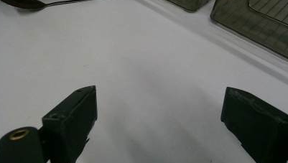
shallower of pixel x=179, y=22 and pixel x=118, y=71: Pixel x=118, y=71
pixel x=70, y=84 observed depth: 15cm
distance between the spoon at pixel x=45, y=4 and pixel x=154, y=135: 24cm
